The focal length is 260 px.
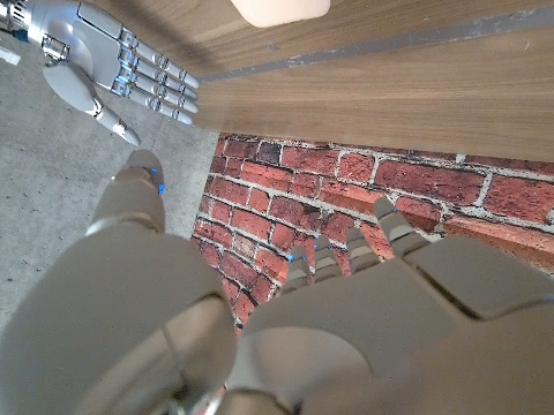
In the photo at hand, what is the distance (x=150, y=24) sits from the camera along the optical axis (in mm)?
442

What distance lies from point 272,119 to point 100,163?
1.744 feet

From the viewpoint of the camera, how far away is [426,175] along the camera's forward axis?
474 mm

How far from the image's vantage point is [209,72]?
523mm

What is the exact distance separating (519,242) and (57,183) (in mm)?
1025

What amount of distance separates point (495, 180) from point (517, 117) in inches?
5.11

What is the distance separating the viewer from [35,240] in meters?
0.718

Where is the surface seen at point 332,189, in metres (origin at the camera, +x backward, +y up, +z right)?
(-0.610, 0.039, 0.136)

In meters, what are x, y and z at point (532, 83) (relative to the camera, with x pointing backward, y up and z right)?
(-0.255, 0.117, 0.264)

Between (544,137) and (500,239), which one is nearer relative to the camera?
(544,137)

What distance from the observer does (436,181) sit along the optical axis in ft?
1.508

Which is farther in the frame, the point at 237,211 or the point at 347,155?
the point at 237,211

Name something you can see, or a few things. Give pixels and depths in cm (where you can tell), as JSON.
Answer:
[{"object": "box", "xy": [281, 9]}, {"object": "wooden table", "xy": [444, 81], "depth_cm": 29.9}, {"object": "brick wall", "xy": [479, 219], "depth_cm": 40.5}]

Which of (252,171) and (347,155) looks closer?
(347,155)

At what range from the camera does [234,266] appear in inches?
31.15

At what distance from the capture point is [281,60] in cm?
39.2

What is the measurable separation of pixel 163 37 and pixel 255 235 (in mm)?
477

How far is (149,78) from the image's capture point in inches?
15.73
